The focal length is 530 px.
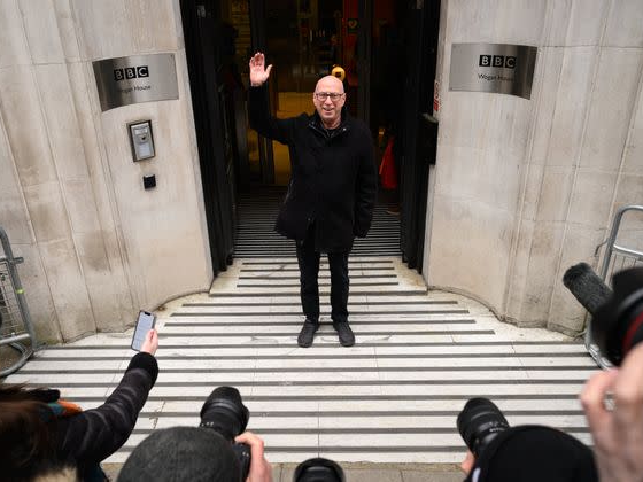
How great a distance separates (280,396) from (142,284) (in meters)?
1.55

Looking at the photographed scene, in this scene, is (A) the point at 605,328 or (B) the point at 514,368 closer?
(A) the point at 605,328

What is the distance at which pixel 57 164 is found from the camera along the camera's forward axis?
11.9ft

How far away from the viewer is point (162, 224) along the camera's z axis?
14.0 feet

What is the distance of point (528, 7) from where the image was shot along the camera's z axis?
3477mm

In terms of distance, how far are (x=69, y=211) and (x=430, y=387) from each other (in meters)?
2.78

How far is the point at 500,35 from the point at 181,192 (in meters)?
2.63

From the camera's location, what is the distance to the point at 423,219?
184 inches

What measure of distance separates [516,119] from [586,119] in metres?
0.45

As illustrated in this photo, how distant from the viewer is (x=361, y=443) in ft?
10.3

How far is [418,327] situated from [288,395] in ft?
4.08

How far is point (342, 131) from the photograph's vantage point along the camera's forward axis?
3.43 m

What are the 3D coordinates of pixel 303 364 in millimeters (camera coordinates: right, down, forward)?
(-127, 884, 3827)

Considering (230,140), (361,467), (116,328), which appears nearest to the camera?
(361,467)

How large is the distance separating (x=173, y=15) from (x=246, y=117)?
2978 millimetres

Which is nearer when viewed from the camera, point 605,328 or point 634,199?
point 605,328

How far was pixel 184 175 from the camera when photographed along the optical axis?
4270mm

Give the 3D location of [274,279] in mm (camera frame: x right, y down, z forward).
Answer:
(-428, 354, 4911)

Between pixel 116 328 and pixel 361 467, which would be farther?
pixel 116 328

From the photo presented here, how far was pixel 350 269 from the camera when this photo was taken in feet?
16.5

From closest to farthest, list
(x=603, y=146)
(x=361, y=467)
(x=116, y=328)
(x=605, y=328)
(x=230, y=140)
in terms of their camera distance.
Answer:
1. (x=605, y=328)
2. (x=361, y=467)
3. (x=603, y=146)
4. (x=116, y=328)
5. (x=230, y=140)

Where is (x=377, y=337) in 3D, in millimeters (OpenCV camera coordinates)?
(428, 746, 4108)

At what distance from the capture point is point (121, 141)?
3.85 metres
